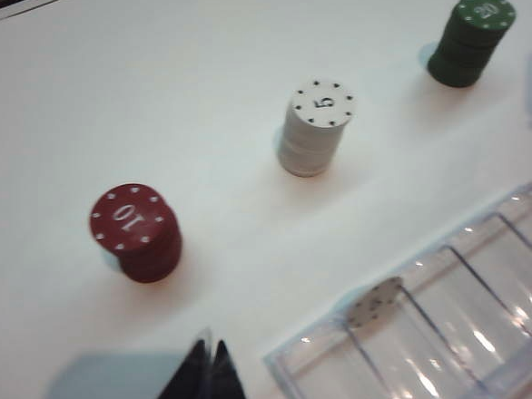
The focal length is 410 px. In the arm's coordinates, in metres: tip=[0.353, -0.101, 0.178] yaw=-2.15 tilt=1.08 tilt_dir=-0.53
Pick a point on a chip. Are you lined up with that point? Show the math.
Chip: pixel (375, 303)
Spot straight below the gripper: below the image
Error right in the image ~ 0.068 m
Error up in the image ~ 0.052 m
Image right, in the arm's axes = (cos(yaw), sin(yaw)) = (cos(-2.15), sin(-2.15)) = (-0.547, -0.837)
Image up, in the arm's axes = (-sin(yaw), cos(yaw)) = (0.837, -0.547)
Move = error right * image right + error up * image up = 0.068 * (-0.547, -0.837) + 0.052 * (0.837, -0.547) = (0.006, -0.085) m
Target = tip + move = (0.353, -0.101) + (0.006, -0.085) = (0.359, -0.186) m
Distance to move = sqrt(0.006**2 + (-0.085)**2) = 0.085 m
Lined up (within 0.02 m)? 0.085 >= 0.02, so no
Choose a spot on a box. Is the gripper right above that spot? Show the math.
Box: pixel (296, 364)
Spot straight below the gripper: below the image
Error right in the image ~ 0.024 m
Error up in the image ~ 0.023 m
Image right, in the arm's axes = (cos(yaw), sin(yaw)) = (cos(-2.15), sin(-2.15)) = (-0.547, -0.837)
Image up, in the arm's axes = (-sin(yaw), cos(yaw)) = (0.837, -0.547)
Move = error right * image right + error up * image up = 0.024 * (-0.547, -0.837) + 0.023 * (0.837, -0.547) = (0.006, -0.033) m
Target = tip + move = (0.353, -0.101) + (0.006, -0.033) = (0.359, -0.134) m
Distance to move = sqrt(0.006**2 + (-0.033)**2) = 0.034 m
Lined up (within 0.02 m)? 0.034 >= 0.02, so no
